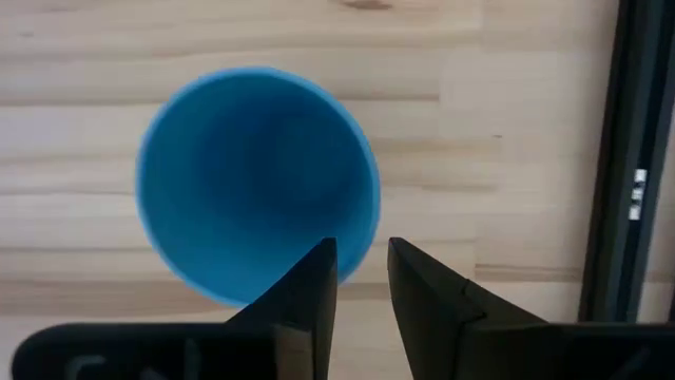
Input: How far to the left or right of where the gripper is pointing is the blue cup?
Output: Left by 2.3 in.
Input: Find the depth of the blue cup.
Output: 8.3 in.
